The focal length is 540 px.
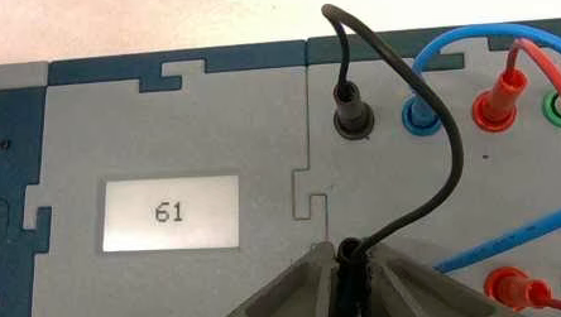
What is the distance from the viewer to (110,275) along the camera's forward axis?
7.63 inches

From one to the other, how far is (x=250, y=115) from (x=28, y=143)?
8.7 cm

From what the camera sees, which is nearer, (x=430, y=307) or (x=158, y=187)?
(x=430, y=307)

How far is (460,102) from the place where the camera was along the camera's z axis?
0.589 ft

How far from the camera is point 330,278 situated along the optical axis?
0.108 metres

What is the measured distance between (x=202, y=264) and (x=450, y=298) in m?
0.109

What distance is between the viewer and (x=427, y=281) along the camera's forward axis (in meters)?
0.104

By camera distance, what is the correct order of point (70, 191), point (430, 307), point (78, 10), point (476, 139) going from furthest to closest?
1. point (78, 10)
2. point (70, 191)
3. point (476, 139)
4. point (430, 307)

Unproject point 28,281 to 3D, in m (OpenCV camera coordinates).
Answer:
(-0.090, 0.044, 0.199)

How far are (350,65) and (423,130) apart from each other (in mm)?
35

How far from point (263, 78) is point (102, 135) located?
6.4 cm

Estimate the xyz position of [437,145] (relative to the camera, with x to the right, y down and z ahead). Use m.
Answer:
(0.053, -0.004, 0.178)

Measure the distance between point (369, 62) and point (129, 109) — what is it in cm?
9.0

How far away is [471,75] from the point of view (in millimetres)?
180

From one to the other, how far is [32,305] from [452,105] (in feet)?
0.538

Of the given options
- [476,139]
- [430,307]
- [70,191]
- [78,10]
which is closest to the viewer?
[430,307]

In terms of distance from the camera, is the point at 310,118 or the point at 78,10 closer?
the point at 310,118

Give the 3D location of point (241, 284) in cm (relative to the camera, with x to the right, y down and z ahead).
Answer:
(-1.3, 4.3, 18.3)

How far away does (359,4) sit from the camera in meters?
0.289

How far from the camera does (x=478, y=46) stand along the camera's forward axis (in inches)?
7.17

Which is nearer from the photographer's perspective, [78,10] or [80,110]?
[80,110]

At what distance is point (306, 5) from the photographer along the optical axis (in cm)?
29.5

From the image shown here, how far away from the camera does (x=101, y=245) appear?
0.646ft
